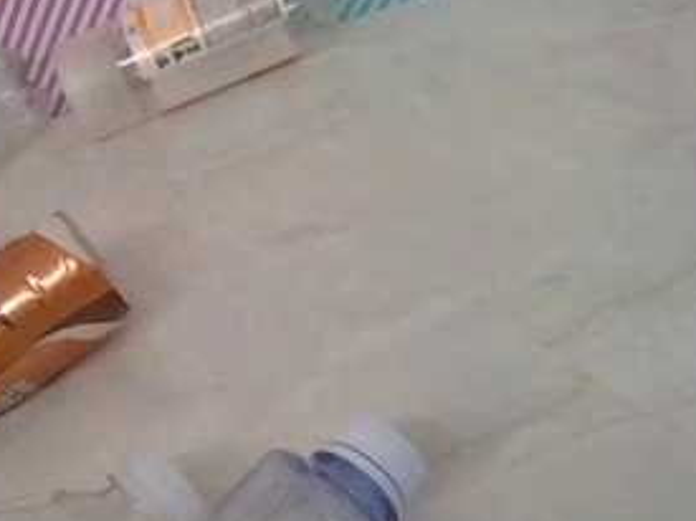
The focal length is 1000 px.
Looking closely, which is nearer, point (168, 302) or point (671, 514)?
point (671, 514)

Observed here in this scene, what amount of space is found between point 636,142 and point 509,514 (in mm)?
191

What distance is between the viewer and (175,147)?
55.0 cm

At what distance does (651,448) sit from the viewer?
33.2cm

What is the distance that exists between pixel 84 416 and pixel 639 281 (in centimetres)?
22.2

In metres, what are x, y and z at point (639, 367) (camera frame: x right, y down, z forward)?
(0.097, 0.038, 0.359)

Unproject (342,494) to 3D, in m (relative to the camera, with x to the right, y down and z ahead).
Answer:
(-0.001, 0.068, 0.289)

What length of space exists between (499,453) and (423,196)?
151 millimetres

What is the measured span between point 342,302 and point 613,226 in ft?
0.353

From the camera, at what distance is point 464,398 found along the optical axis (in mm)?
367

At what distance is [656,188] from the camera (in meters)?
0.426

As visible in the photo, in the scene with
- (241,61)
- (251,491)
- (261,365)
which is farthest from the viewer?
(241,61)

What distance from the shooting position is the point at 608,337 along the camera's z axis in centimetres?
37.3

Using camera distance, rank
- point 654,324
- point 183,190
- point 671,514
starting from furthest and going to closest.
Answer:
1. point 183,190
2. point 654,324
3. point 671,514

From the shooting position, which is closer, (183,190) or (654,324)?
(654,324)

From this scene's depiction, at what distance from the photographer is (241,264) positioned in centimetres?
45.7

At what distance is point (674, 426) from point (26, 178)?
0.387 meters

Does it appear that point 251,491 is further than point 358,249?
No

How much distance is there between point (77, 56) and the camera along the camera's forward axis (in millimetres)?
550

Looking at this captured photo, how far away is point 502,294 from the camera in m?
0.402

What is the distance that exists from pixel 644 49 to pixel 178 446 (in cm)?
28.4

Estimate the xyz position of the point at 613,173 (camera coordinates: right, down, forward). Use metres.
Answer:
(0.105, -0.034, 0.440)

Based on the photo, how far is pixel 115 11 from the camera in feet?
1.960
